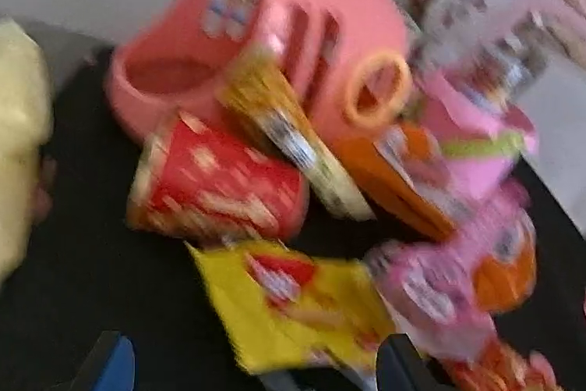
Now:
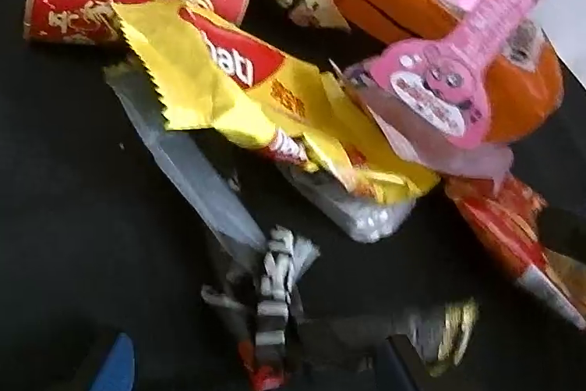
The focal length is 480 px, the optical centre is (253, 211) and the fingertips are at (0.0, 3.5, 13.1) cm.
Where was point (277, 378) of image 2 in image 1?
out of view
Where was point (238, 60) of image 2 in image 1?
[289, 284]
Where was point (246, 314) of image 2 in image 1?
out of view
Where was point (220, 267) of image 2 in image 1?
out of view
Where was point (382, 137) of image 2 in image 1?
[391, 321]
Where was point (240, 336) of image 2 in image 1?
out of view
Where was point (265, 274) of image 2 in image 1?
out of view
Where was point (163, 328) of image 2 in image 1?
out of view
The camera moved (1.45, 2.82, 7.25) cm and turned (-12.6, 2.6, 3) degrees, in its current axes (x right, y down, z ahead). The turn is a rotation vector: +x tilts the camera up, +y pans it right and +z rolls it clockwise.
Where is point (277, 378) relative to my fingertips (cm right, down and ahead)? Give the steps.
Same point in image 1: out of view, so can't triangulate
Estimated depth ≈ 12.2 cm
Right of the camera ≈ 0.6 cm
Down from the camera ≈ 4.4 cm
Offset = (right, down, depth) - fingertips = (0.6, 4.4, 12.2) - (0.0, 3.5, 13.1) = (0.6, 0.9, -0.9) cm
Is that point where the fingertips would close? yes
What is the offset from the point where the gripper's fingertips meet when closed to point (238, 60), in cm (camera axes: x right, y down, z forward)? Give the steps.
Same point in image 1: (289, 284)
Lens distortion: small
With the camera's turn undone = (289, 284) rotated by (12.6, -2.6, -3) degrees = (268, 176)
Shift in y = 176 - 60 = 116 px
Pixels from centre = 176 - 211 = -35 px
Depth = (focal length · move down - pixels from centre · move ahead) / shift = (480 · 2.82 - (-35) · 7.25) / 116 = (1353.6 - (-253.75)) / 116 = 1607.35 / 116 = 13.9 cm
Right of the camera ≈ -0.5 cm
Down from the camera ≈ -4.5 cm
Offset = (right, down, depth) - fingertips = (-0.5, -4.5, 13.9) - (0.0, 3.5, 13.1) = (-0.5, -8.0, 0.8) cm
Is that point where the fingertips would close? no
